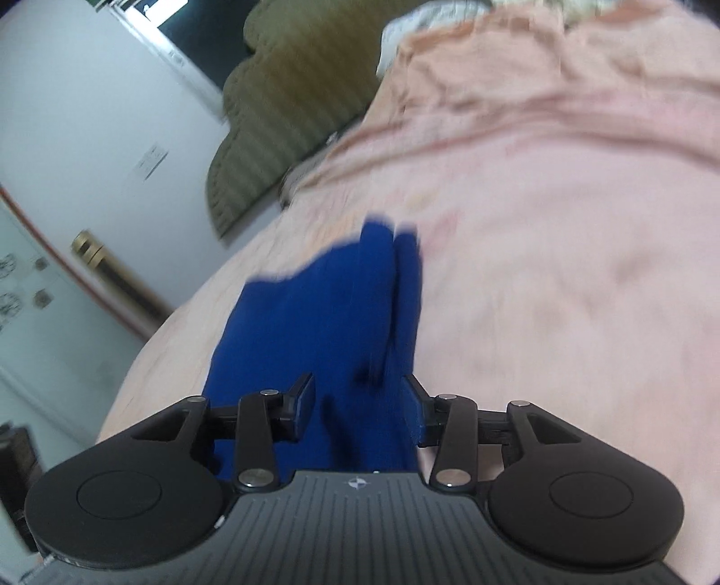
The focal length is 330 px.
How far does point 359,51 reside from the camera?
3.869 ft

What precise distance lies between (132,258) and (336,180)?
4.309 ft

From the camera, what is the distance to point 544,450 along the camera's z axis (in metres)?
0.060

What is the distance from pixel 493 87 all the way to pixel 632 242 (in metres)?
0.321

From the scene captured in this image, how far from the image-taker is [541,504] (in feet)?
0.150

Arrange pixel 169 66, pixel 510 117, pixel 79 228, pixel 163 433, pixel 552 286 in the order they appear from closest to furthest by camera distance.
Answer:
pixel 163 433, pixel 552 286, pixel 510 117, pixel 169 66, pixel 79 228

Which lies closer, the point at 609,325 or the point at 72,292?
the point at 609,325

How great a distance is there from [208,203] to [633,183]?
4.925 feet

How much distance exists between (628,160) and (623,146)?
21 millimetres

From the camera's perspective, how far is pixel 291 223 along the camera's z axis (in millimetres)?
603

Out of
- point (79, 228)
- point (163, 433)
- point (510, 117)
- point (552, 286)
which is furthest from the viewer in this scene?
point (79, 228)

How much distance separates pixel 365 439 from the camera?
0.147 meters

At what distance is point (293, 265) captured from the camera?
16.80 inches

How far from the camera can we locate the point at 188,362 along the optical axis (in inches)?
18.85

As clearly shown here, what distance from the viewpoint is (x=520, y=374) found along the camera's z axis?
0.141 metres

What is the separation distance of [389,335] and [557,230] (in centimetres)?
12.3

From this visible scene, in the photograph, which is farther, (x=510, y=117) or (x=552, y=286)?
(x=510, y=117)

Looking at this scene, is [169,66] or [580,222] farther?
[169,66]

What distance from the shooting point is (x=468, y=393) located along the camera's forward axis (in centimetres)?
15.4

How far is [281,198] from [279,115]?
383mm

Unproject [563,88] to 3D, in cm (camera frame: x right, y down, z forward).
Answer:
(20.3, -21.2, 23.5)

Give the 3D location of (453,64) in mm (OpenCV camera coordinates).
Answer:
(167, -415, 458)

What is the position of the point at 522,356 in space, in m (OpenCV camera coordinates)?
(0.079, 0.025, 0.146)
